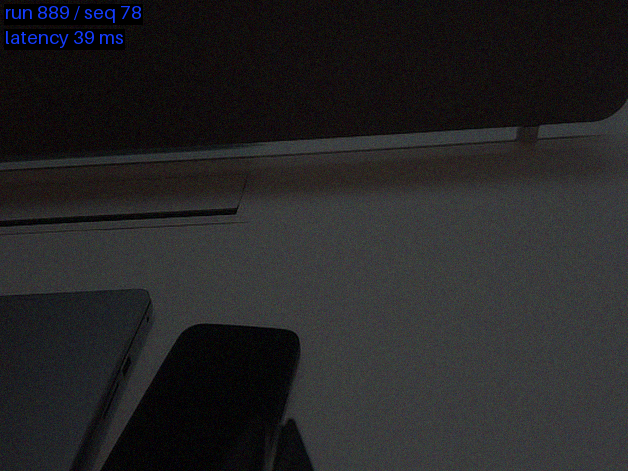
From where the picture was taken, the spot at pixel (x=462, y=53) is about 54.9 cm away.
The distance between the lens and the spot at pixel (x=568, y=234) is 44.3 cm.
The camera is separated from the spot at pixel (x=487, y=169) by 56.0 cm.
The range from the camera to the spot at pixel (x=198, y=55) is 55.7 cm.
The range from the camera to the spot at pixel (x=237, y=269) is 43.4 cm.
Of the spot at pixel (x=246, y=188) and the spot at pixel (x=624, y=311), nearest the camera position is the spot at pixel (x=624, y=311).
